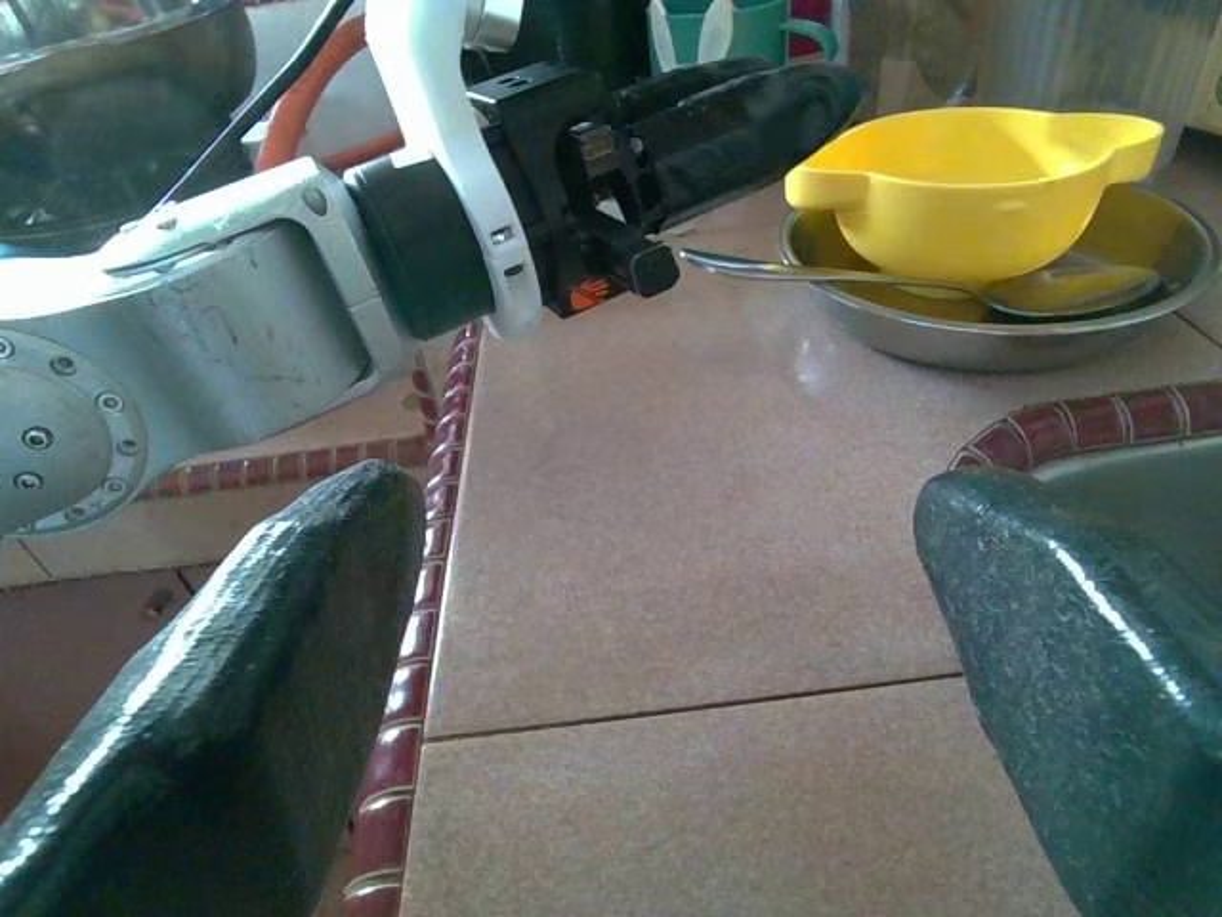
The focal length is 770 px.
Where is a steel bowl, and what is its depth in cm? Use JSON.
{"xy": [1138, 228], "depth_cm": 31.0}
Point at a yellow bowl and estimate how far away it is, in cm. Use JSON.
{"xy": [965, 195], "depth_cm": 28.4}
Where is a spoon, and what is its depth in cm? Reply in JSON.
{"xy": [1062, 291], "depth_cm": 30.1}
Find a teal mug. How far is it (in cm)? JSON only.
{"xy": [757, 42], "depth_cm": 42.0}
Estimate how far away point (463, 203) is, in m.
0.182
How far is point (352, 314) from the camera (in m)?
0.180
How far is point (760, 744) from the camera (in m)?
0.186
